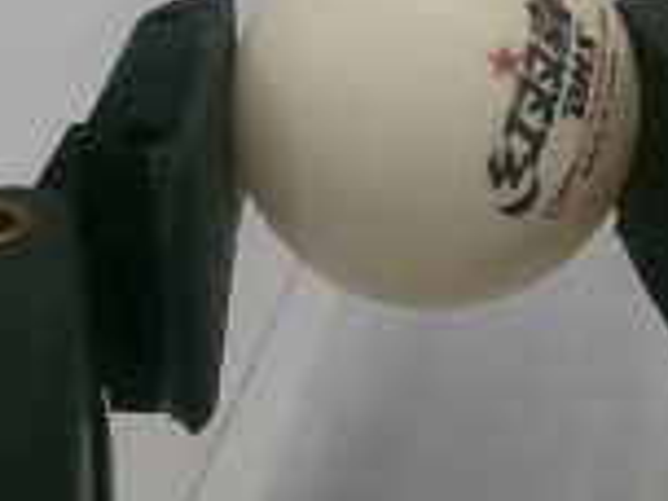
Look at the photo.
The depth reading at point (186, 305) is 3.4 inches.
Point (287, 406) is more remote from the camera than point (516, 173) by 3.5 inches.
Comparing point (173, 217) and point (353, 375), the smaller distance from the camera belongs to point (173, 217).
